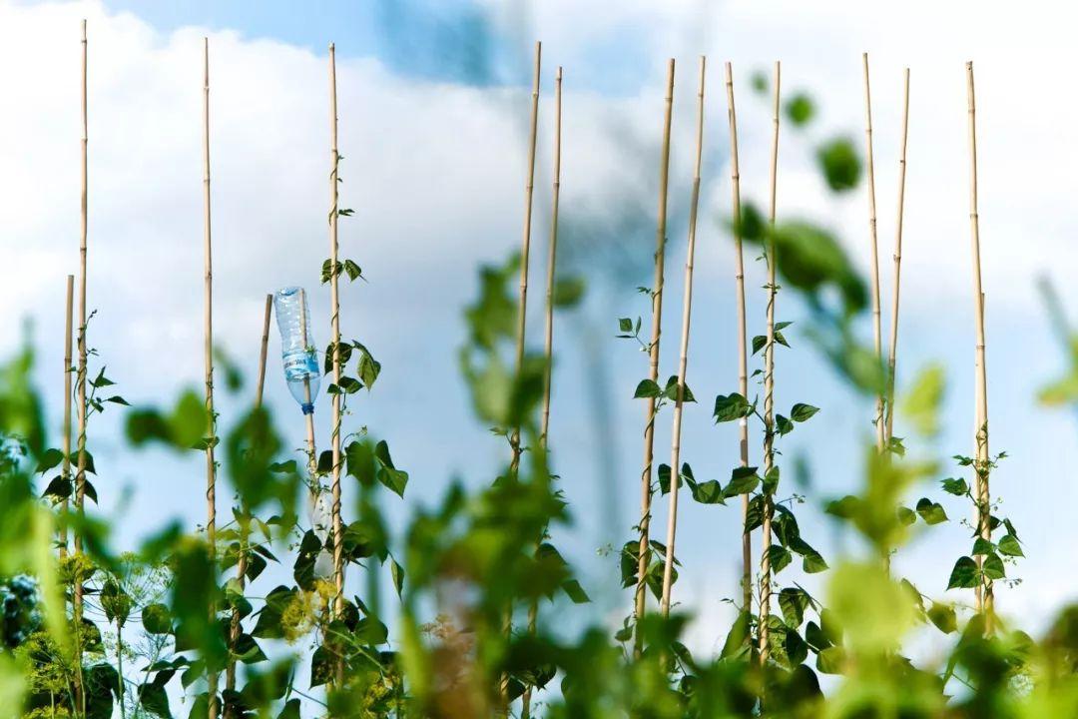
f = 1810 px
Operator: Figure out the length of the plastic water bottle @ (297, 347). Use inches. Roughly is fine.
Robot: Roughly 13 in.
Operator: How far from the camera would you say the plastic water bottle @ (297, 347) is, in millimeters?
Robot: Roughly 4528 mm.
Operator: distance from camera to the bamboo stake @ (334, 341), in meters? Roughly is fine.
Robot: Roughly 4.25 m.
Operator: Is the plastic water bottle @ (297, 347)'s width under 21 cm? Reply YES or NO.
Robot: YES.
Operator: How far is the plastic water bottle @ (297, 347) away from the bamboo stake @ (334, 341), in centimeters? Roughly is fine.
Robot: Roughly 31 cm.
